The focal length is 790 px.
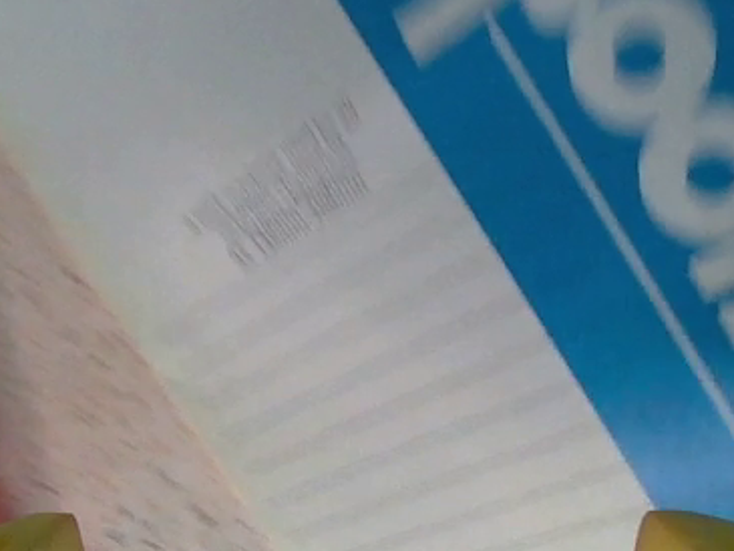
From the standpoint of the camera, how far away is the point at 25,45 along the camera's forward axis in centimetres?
14.7

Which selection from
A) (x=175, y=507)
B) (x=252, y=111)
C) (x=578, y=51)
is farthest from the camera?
(x=175, y=507)

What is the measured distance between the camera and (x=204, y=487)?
0.170 meters

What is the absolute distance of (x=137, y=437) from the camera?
17.3 cm

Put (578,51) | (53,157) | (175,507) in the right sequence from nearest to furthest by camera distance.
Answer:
(578,51)
(53,157)
(175,507)

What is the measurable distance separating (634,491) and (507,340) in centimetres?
3.1

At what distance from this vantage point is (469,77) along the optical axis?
0.115m

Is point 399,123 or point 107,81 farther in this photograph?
point 107,81

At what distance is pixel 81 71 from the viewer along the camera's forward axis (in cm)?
14.4

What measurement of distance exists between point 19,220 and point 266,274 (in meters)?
0.061

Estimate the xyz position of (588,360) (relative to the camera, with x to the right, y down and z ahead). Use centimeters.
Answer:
(3.4, 1.3, 12.3)

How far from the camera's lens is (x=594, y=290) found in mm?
119

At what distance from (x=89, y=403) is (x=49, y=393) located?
0.041 feet

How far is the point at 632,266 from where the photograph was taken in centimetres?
11.5

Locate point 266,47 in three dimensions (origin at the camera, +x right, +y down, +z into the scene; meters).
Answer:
(-0.016, -0.037, 0.127)

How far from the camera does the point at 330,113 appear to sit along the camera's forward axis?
126 mm

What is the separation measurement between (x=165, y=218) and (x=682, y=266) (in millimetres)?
91

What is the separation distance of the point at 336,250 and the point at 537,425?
0.044 meters

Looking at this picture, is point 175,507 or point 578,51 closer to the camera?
point 578,51

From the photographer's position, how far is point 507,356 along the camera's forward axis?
0.129 m

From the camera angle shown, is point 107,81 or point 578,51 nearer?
point 578,51

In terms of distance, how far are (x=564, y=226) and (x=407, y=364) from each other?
0.038 meters

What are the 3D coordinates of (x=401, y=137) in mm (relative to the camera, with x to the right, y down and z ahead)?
(5, -22, 123)
